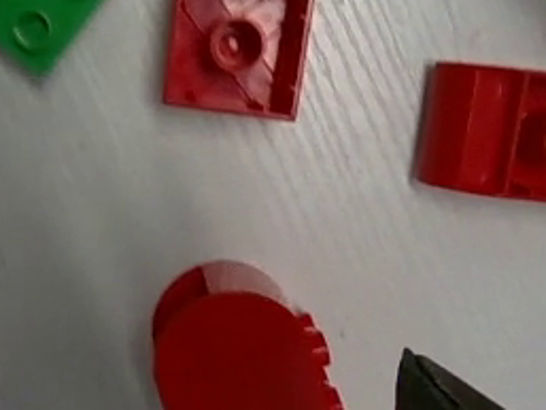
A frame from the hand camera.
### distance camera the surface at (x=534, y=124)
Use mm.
Approximately 214 millimetres.

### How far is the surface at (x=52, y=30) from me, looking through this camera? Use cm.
Approximately 18.7 centimetres.

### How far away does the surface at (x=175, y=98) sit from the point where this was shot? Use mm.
Approximately 196 millimetres.

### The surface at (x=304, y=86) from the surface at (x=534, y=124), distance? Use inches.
Approximately 2.3 inches.

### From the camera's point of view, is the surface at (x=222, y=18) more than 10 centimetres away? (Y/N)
Y.

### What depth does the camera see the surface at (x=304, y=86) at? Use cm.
Approximately 22.1 centimetres.

